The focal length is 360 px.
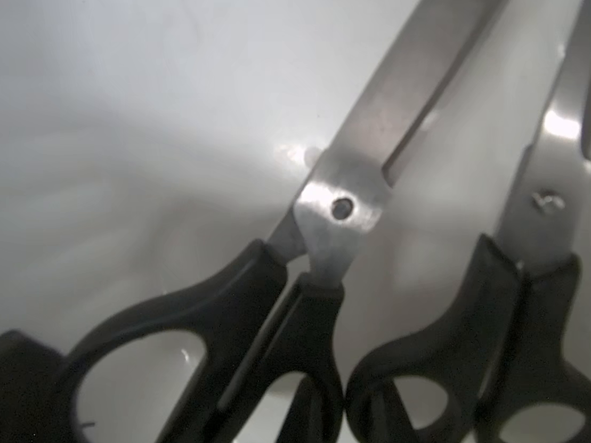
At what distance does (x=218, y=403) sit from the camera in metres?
0.110

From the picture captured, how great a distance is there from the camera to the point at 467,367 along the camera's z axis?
0.312 ft

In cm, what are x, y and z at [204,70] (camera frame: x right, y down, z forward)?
(-2.6, -4.2, 10.9)

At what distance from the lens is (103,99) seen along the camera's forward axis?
11.6 cm

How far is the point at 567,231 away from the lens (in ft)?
0.275

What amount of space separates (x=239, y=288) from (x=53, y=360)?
0.049 m

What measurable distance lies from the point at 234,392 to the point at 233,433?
0.011 metres

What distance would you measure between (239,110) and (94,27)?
0.047 m

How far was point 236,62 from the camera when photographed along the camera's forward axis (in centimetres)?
10.6

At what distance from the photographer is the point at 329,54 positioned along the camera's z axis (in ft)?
0.322

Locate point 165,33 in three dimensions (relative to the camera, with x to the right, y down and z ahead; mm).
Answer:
(-38, -52, 108)

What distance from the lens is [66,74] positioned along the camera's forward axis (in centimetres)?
11.4

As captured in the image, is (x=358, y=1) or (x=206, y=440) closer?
(x=358, y=1)

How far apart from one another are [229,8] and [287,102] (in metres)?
0.030

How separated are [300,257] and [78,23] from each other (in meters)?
0.091

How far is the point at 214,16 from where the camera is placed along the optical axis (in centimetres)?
10.4

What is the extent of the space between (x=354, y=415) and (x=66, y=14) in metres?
0.126

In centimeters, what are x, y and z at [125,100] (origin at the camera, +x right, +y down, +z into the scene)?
(-5.1, -3.5, 11.6)

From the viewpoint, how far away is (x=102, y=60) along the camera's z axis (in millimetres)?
113
